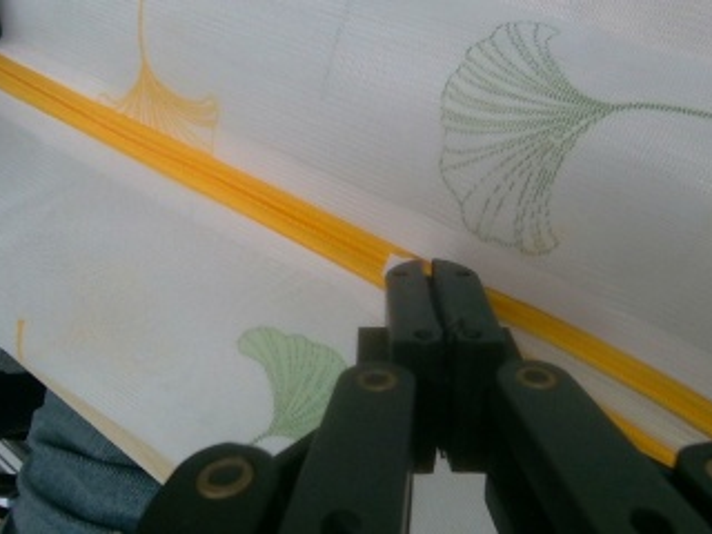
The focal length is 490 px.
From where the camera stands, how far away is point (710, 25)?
0.314 ft

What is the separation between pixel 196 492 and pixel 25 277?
16.9 centimetres

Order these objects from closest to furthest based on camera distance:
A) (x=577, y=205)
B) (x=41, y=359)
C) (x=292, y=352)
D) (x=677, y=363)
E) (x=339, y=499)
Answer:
(x=339, y=499) → (x=677, y=363) → (x=577, y=205) → (x=292, y=352) → (x=41, y=359)

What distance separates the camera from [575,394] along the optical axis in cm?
6.3

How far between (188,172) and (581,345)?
129mm

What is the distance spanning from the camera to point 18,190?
18.5 centimetres

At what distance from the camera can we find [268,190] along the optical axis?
149 millimetres

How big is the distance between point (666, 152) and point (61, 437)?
0.28 m

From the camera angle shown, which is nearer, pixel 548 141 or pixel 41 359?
pixel 548 141

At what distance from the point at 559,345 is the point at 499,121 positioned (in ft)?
0.18

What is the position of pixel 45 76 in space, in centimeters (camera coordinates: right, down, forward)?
(-11.5, -7.1, 18.5)

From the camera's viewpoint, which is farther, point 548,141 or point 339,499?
point 548,141

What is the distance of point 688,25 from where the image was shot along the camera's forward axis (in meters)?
0.10

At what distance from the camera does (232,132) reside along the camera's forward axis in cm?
15.3

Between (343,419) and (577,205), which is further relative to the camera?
(577,205)

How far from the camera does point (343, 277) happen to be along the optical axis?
12.8cm

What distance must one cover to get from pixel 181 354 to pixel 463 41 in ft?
0.42

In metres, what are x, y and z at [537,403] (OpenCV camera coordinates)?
(0.024, 0.018, 0.061)

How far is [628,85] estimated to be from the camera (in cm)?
10.3

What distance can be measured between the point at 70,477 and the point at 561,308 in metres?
0.25

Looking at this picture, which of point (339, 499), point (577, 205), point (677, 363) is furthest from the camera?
point (577, 205)

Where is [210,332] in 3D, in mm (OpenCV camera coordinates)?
(-46, 21, 156)

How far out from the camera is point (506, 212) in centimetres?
11.7
